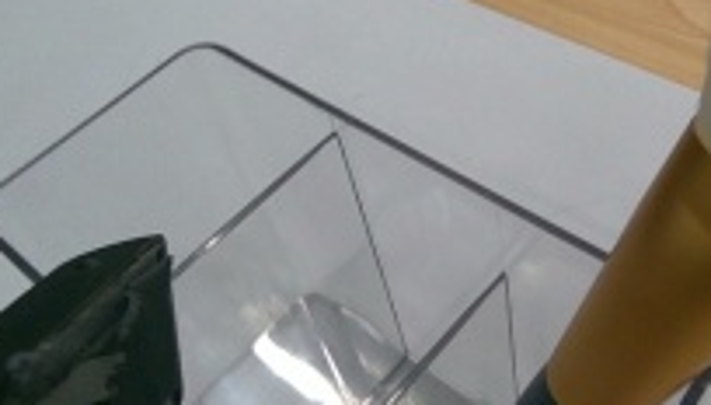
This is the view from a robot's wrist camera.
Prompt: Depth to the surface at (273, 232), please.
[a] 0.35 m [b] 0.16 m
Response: b

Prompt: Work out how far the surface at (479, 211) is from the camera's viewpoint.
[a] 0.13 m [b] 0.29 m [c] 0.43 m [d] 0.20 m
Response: a

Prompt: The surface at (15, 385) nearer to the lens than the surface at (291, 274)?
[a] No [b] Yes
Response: b

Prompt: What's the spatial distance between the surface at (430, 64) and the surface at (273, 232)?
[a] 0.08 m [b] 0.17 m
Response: b

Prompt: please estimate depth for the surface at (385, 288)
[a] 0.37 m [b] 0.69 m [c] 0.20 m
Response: c

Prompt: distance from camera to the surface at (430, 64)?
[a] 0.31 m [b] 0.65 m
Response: a

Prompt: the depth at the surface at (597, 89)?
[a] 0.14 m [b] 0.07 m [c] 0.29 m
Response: c

